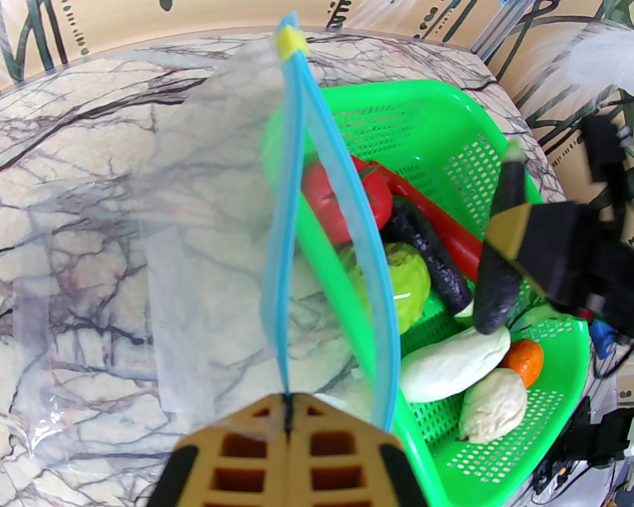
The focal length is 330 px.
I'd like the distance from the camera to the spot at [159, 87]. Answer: 316 millimetres
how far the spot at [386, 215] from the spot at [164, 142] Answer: 214 millimetres
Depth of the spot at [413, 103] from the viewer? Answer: 278 millimetres
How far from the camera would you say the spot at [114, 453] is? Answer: 193 millimetres
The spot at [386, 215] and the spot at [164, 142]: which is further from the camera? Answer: the spot at [164, 142]
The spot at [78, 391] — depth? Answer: 203 millimetres
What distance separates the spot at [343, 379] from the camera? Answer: 259 millimetres
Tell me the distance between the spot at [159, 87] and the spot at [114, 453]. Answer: 363 millimetres
